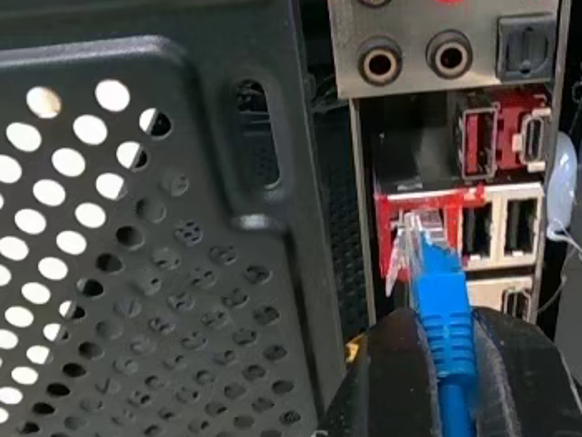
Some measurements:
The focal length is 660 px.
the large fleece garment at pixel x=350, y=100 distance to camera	No large fleece garment visible.
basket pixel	Not in frame.
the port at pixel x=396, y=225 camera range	5.1 inches.
